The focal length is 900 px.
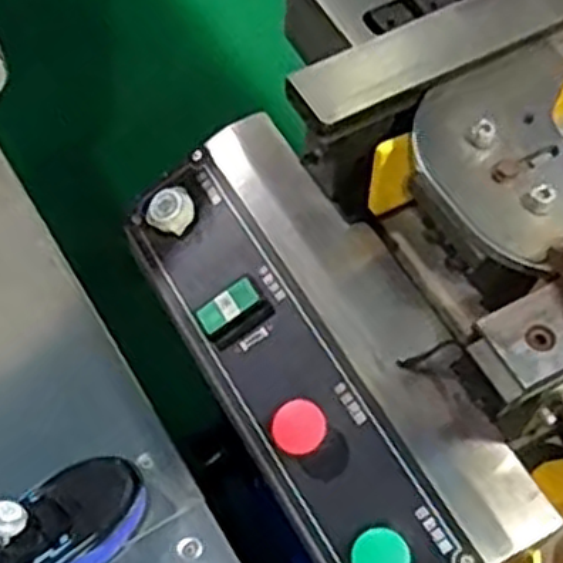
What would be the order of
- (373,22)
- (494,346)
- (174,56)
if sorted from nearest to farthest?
(494,346), (373,22), (174,56)

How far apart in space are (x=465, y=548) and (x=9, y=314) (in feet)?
1.670

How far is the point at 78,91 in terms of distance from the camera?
1.964 metres

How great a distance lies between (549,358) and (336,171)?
9.53 inches

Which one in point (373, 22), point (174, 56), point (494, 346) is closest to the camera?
point (494, 346)

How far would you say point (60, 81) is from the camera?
195.7cm

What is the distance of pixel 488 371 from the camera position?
558mm

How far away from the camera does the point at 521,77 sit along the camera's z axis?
0.684 meters

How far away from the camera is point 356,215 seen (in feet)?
2.439

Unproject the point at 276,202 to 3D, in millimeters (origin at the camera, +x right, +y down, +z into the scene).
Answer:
(-5, -64, 752)

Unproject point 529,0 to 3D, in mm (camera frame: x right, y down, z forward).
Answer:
(189, -213, 724)

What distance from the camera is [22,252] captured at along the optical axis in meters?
0.915

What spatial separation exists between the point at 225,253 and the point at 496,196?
22.7 centimetres

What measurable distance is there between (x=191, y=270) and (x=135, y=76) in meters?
1.324

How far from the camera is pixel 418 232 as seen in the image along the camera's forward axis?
726 millimetres

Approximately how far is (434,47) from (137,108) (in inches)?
53.40

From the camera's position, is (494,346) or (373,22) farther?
(373,22)

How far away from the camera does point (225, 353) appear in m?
0.712

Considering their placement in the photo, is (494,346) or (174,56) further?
(174,56)

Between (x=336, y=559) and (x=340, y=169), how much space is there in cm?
29.7

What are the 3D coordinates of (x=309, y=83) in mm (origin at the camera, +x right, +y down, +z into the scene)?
(19, -143, 675)

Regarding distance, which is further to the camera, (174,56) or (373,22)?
(174,56)

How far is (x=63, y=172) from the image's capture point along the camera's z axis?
194.1 centimetres
